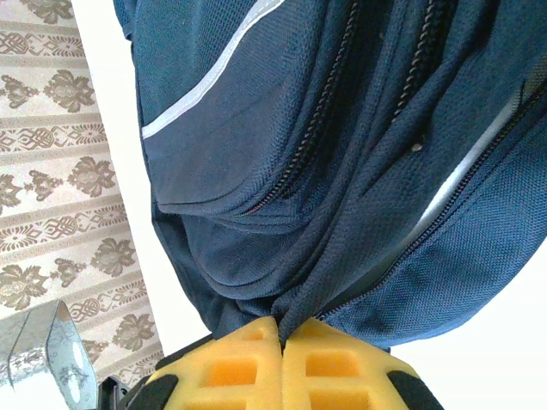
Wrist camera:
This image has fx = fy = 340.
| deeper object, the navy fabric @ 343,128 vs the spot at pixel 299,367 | The navy fabric @ 343,128 |
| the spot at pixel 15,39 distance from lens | 49 centimeters |
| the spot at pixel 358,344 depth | 7 centimeters |
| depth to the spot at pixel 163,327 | 53 centimeters |
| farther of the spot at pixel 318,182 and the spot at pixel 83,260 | The spot at pixel 83,260 |
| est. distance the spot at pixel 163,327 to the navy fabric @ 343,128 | 52 centimeters |
